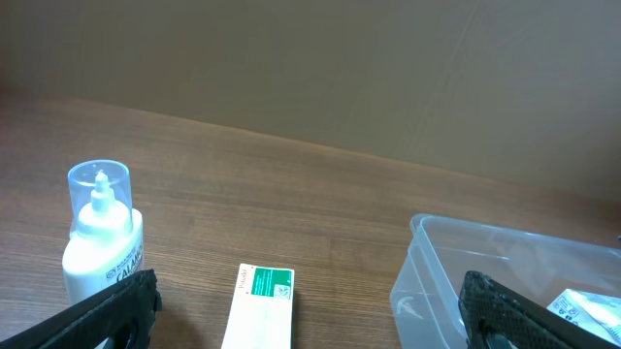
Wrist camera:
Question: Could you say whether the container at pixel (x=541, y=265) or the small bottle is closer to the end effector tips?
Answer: The small bottle

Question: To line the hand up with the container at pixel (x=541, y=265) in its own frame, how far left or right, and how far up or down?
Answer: 23.5 cm to the right and 15.0 cm down

